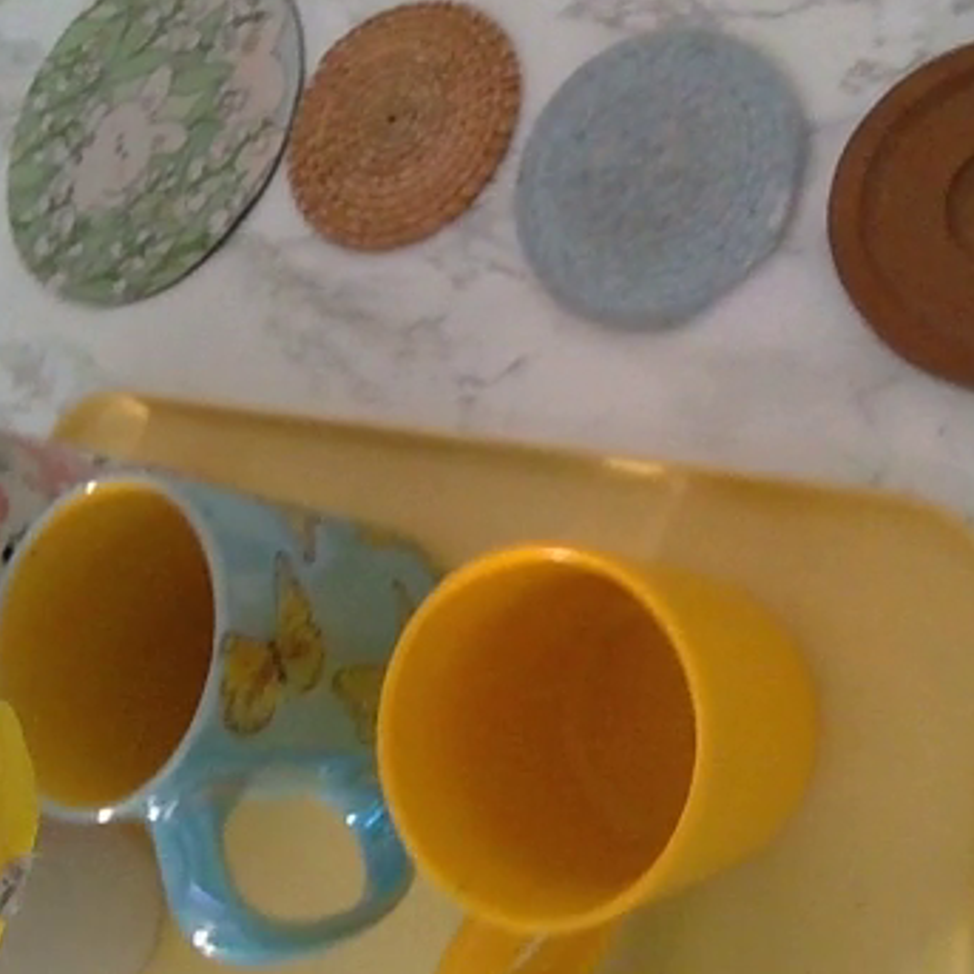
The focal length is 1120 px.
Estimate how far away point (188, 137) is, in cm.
49.6
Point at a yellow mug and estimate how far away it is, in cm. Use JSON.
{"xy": [597, 719], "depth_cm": 32.8}
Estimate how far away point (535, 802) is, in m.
0.298
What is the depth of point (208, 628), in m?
0.364
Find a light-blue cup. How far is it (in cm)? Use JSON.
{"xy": [163, 594], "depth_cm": 34.4}
